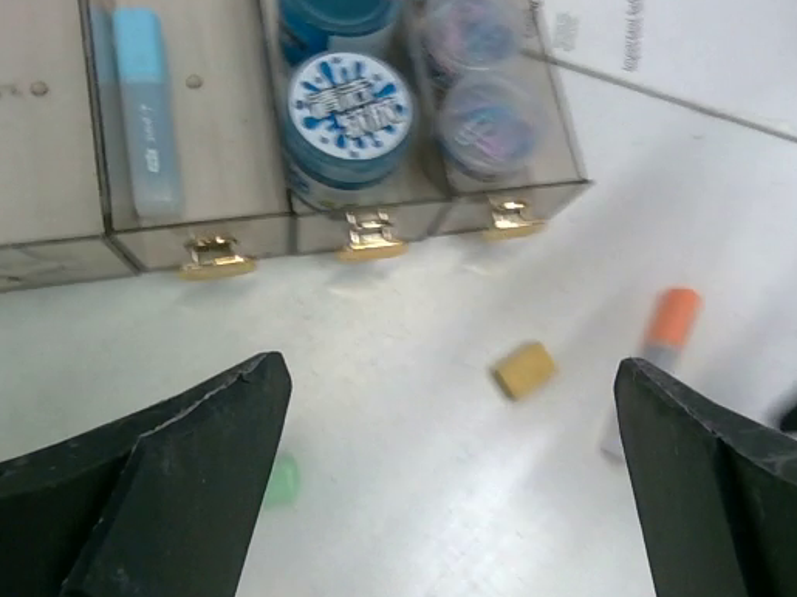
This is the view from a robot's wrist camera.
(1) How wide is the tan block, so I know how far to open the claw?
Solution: About 3.8 centimeters
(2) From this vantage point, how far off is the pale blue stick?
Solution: About 33.1 centimeters
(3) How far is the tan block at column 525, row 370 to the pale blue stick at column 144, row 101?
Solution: About 26.3 centimeters
